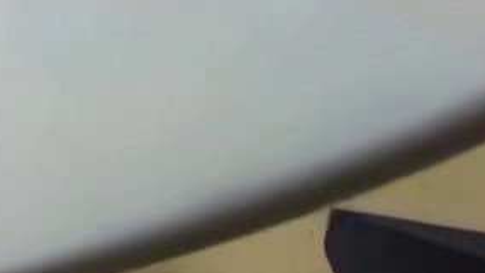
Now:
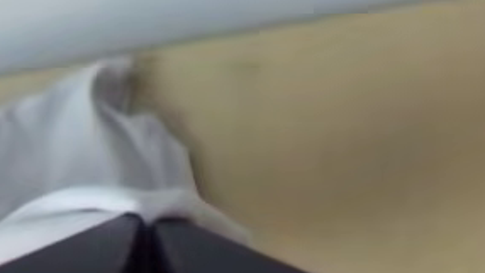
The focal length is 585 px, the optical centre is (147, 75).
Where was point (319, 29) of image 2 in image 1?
[447, 179]
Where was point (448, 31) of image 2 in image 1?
out of view
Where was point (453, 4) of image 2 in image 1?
out of view
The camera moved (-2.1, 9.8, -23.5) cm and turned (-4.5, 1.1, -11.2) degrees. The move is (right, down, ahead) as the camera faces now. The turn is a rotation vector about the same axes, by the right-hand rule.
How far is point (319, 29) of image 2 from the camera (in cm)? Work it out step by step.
Same point in image 1: (447, 179)
Lens distortion: too large to triangulate
Depth ≈ 49.7 cm
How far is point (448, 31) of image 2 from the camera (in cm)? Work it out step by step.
Same point in image 1: out of view, so can't triangulate
Depth ≈ 45.5 cm
